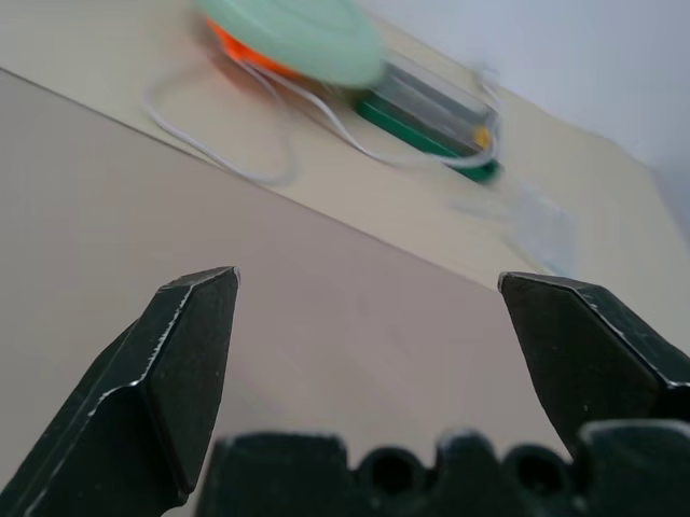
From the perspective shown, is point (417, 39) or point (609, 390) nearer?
point (609, 390)

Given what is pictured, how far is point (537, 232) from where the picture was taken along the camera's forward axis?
0.42 meters

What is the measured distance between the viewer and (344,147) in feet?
1.21

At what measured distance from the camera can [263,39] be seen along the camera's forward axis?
1.048 ft

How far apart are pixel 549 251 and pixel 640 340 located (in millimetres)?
385

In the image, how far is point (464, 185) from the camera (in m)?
0.42

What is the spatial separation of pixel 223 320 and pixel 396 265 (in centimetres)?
22.5

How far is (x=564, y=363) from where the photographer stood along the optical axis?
2.98 inches

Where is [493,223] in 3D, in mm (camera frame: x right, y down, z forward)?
(143, -32, 400)

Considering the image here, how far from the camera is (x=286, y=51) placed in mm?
327

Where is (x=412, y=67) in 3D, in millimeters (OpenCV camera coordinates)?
(88, -234, 522)

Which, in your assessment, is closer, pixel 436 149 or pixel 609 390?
pixel 609 390

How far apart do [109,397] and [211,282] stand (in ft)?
0.10

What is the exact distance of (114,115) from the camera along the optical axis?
27.2 centimetres

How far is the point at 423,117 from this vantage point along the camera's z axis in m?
0.43

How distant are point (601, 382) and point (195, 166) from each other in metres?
0.26

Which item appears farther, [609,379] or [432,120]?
[432,120]
